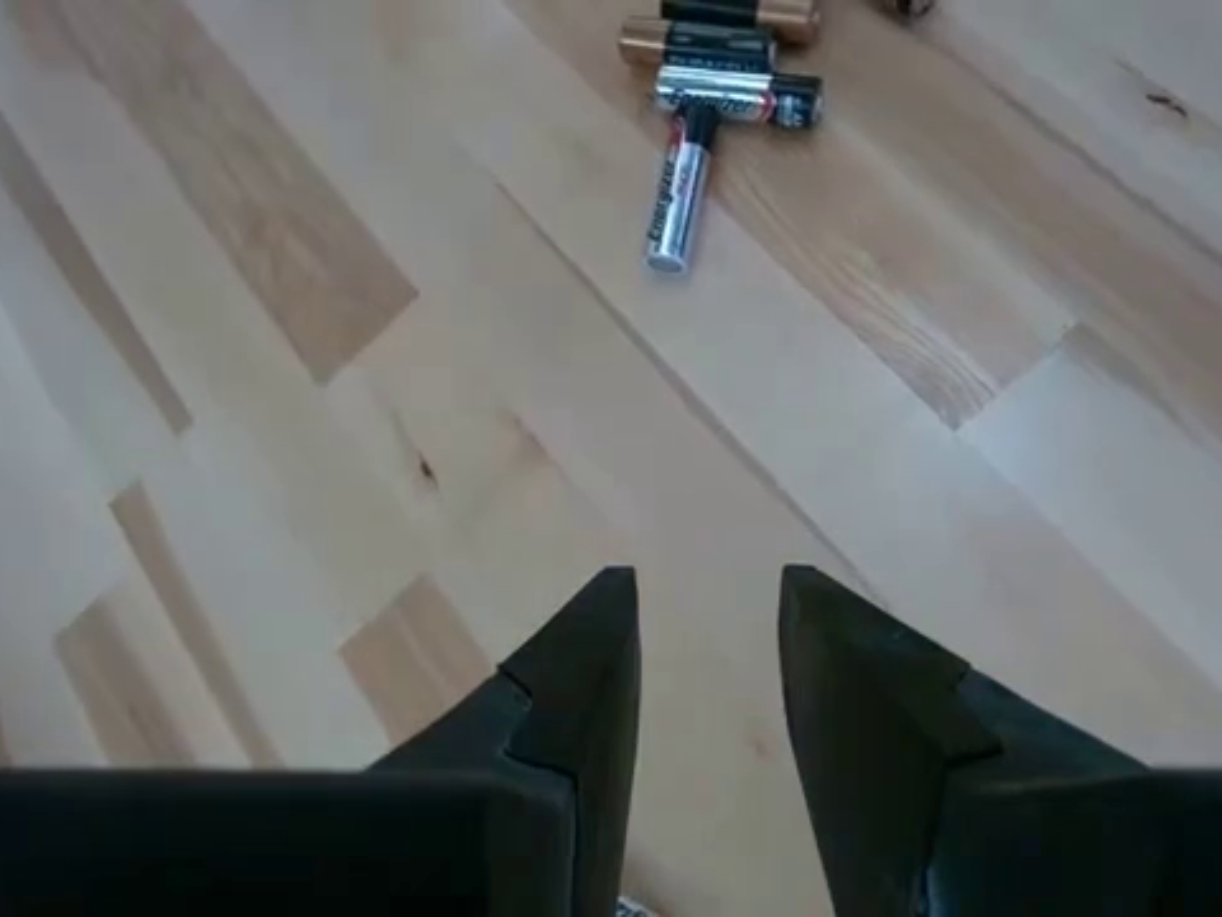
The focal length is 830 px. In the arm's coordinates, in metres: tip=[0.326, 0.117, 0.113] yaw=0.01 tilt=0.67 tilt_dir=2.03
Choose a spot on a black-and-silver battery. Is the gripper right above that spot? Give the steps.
Black-and-silver battery: pixel (683, 174)
Spot straight below the gripper: (808, 637)
Gap right in the picture ≈ -0.028 m
Gap up in the picture ≈ 0.131 m
Picture right, in the arm's axes = (cos(yaw), sin(yaw)) = (cos(0.01), sin(0.01)) = (1.000, 0.010)
Picture up, in the arm's axes = (-sin(yaw), cos(yaw)) = (-0.010, 1.000)
Move = gap right * picture right + gap up * picture up = -0.028 * (1.000, 0.010) + 0.131 * (-0.010, 1.000) = (-0.029, 0.131) m
Goal = tip + move = (0.326, 0.117) + (-0.029, 0.131) = (0.297, 0.248) m
Length of the move = sqrt((-0.029)^2 + 0.131^2) = 0.134 m
Lined up (within 0.02 m)? 0.134 >= 0.02, so no
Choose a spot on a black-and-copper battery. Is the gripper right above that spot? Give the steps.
Black-and-copper battery: pixel (660, 42)
Spot straight below the gripper: (808, 637)
Gap right in the picture ≈ -0.034 m
Gap up in the picture ≈ 0.178 m
Picture right, in the arm's axes = (cos(yaw), sin(yaw)) = (cos(0.01), sin(0.01)) = (1.000, 0.010)
Picture up, in the arm's axes = (-sin(yaw), cos(yaw)) = (-0.010, 1.000)
Move = gap right * picture right + gap up * picture up = -0.034 * (1.000, 0.010) + 0.178 * (-0.010, 1.000) = (-0.036, 0.178) m
Goal = tip + move = (0.326, 0.117) + (-0.036, 0.178) = (0.290, 0.295) m
Length of the move = sqrt((-0.036)^2 + 0.178^2) = 0.182 m
Lined up (within 0.02 m)? 0.182 >= 0.02, so no
